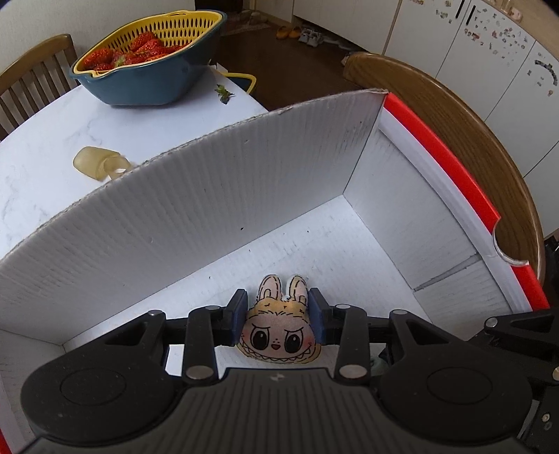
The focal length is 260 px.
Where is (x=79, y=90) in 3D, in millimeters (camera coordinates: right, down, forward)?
(-323, -232, 287)

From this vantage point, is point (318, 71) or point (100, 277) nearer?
point (100, 277)

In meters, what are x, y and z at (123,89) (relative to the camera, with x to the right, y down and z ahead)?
(-0.163, -0.152, 0.212)

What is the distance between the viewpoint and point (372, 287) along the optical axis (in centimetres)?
18.7

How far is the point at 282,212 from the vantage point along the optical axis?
0.184m

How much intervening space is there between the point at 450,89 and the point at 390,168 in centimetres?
162.8

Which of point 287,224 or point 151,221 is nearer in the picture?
point 151,221

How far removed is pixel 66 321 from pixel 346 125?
0.217m

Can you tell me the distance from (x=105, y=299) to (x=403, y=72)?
0.446 metres

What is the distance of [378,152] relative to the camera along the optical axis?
154mm

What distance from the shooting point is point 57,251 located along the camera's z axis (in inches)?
3.44

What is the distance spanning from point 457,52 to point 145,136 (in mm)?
1654

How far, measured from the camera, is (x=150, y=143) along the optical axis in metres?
0.237

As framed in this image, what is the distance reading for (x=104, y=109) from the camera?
0.262 meters

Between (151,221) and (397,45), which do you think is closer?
(151,221)

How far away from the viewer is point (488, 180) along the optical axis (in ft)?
0.881

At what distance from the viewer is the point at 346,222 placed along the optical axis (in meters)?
0.208

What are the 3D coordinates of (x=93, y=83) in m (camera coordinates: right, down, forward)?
(-0.195, -0.159, 0.192)

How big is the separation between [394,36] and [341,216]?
1.776 metres

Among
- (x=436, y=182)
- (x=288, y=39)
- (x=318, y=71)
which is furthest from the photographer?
(x=288, y=39)

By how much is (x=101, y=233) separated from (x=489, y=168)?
0.414m

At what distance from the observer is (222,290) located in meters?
0.179

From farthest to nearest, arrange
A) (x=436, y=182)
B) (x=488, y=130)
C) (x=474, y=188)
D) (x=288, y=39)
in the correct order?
(x=288, y=39) → (x=488, y=130) → (x=436, y=182) → (x=474, y=188)
